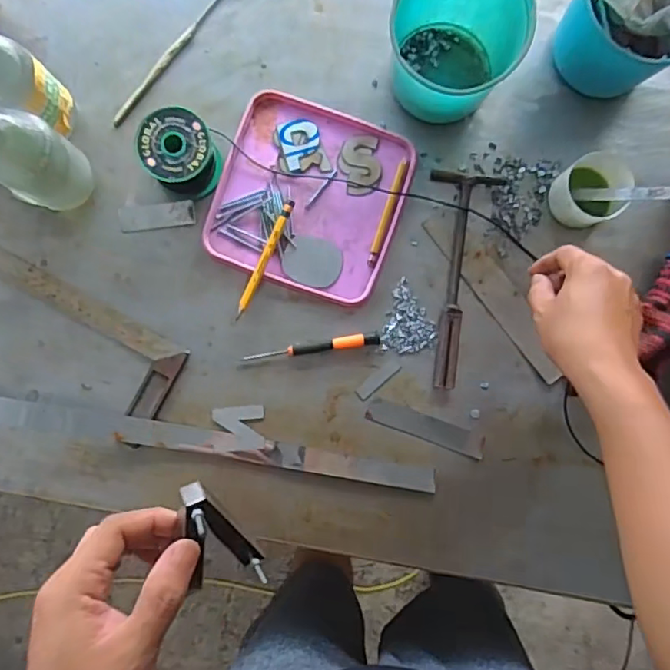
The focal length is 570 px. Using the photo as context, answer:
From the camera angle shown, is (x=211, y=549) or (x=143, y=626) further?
(x=211, y=549)

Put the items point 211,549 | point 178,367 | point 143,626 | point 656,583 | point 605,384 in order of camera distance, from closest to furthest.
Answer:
1. point 143,626
2. point 656,583
3. point 605,384
4. point 178,367
5. point 211,549

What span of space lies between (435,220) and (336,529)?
1.123 feet

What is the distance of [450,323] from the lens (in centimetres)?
58.8

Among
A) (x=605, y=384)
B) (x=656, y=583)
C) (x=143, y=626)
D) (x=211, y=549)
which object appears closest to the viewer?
(x=143, y=626)

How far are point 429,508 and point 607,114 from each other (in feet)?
1.53

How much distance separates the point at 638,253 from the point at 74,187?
1.969ft

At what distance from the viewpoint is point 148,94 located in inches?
23.41

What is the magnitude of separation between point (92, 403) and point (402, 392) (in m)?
0.32

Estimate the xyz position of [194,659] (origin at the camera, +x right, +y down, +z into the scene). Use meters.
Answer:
(-0.330, 0.759, 1.322)

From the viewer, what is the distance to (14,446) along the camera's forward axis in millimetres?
584

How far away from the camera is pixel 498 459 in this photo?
0.59 m

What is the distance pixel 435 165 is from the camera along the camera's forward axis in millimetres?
599

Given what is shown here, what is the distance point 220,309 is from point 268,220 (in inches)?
4.14

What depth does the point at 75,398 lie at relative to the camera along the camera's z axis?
58.5 centimetres

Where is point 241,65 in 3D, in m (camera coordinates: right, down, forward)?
(-0.098, -0.284, 0.595)

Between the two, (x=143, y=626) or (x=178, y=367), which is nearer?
(x=143, y=626)

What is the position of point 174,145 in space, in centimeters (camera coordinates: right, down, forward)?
(-15.0, -17.7, 52.8)

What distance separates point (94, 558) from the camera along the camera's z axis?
31.5 cm

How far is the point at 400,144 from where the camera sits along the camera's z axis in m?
0.59

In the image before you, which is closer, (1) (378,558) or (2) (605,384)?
(2) (605,384)

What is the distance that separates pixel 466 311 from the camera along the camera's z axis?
595mm

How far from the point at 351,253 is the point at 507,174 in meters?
0.19
